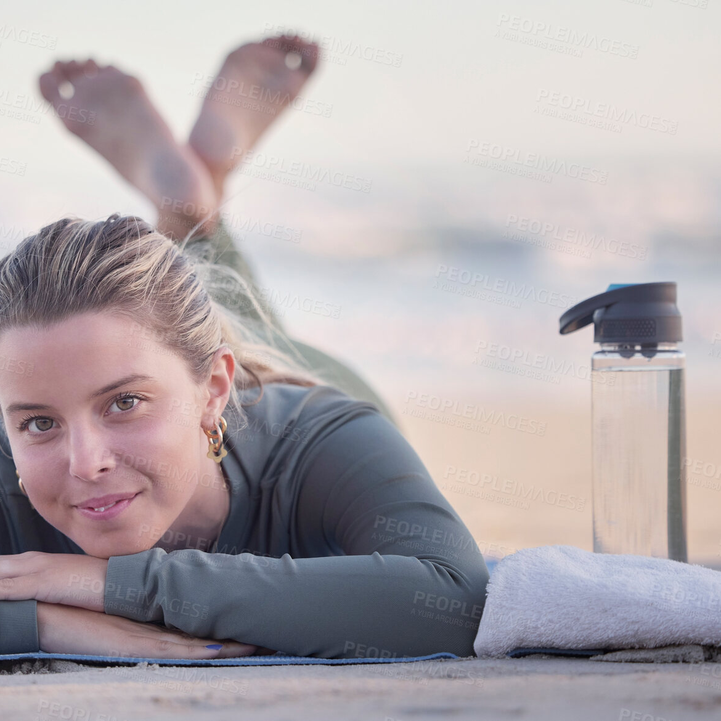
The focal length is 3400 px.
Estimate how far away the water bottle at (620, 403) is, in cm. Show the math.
Opposite edges: (618, 285), (632, 554)
Physical size ≈ 19.4 cm
Apparent size = √((632 − 618)² + (554 − 285)²) = 269 px
Depth = focal length × physical size ÷ apparent size = 3400 × 19.4 ÷ 269 = 245.2 cm
